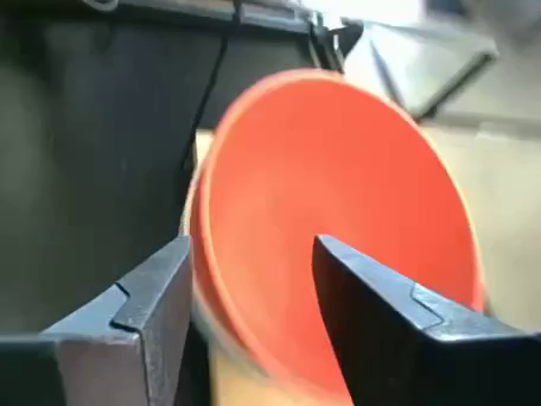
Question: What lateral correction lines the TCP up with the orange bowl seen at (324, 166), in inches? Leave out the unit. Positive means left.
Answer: -2

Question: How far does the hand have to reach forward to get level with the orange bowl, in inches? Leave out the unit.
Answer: 5

